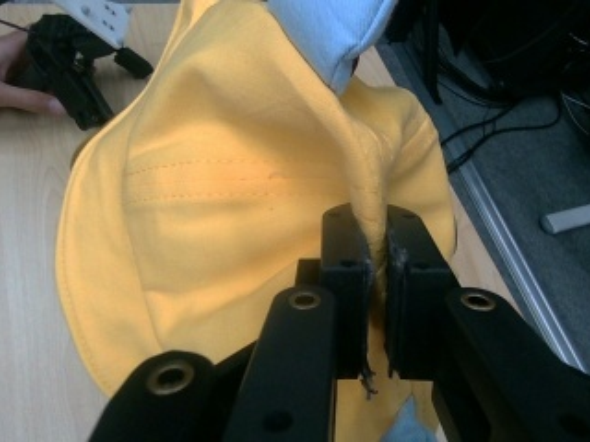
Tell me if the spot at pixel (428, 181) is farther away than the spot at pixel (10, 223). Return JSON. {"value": false}
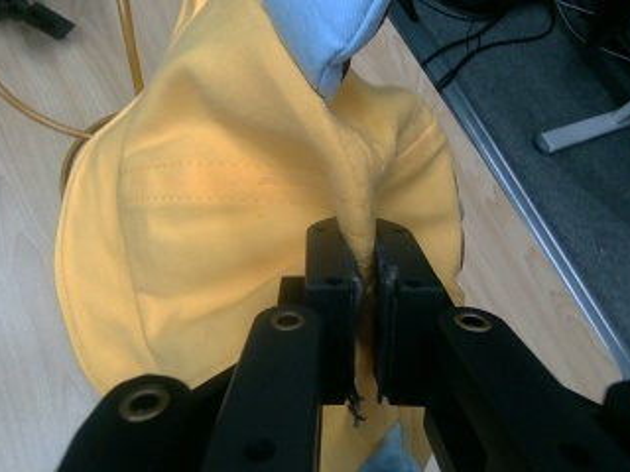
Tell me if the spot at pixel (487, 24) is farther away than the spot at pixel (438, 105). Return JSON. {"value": true}
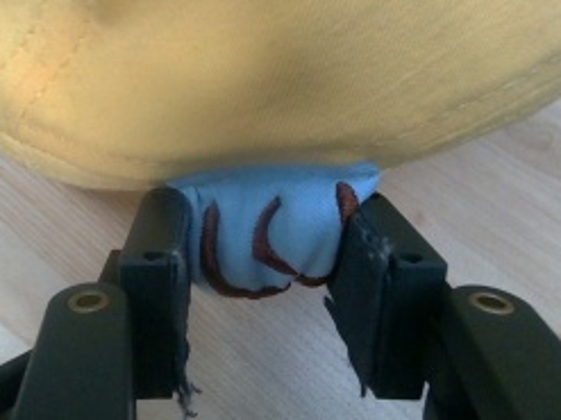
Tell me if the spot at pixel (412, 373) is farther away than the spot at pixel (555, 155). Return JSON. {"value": false}
